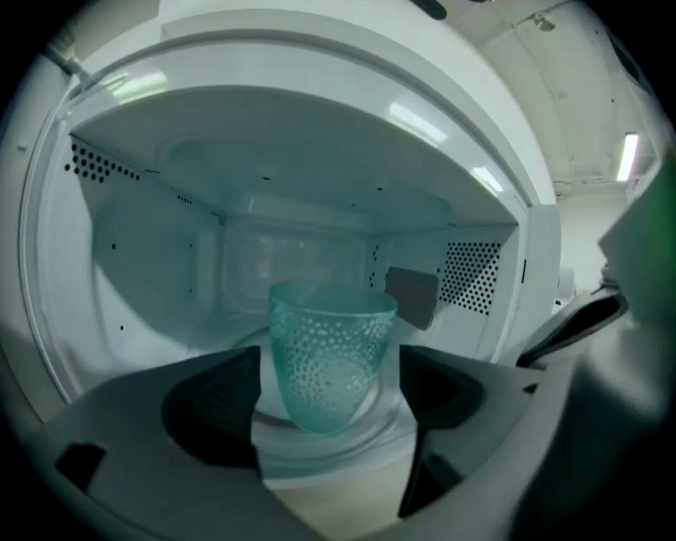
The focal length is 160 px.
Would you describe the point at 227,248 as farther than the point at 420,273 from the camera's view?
Yes

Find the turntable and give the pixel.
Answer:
[316, 437]

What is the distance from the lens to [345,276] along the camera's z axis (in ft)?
1.015

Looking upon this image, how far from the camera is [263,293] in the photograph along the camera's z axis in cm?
26.9

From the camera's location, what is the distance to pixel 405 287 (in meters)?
0.209

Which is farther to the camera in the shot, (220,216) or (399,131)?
(220,216)

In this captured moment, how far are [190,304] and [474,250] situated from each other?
1.126 ft

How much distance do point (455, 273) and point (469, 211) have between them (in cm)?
6.8

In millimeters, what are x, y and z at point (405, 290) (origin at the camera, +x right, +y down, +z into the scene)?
(92, 26, 208)

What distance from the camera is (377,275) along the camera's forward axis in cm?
27.2

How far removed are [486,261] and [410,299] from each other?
0.341 ft

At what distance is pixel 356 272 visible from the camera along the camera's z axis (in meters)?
0.313

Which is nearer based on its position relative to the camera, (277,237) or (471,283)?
(471,283)

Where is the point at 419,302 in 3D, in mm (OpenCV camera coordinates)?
(100, 39, 180)

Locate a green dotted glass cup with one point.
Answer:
(330, 355)

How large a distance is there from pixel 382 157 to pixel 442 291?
14.6 centimetres

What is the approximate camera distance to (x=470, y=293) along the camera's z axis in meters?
0.124

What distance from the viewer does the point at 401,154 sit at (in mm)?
61

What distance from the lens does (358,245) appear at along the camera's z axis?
0.305m
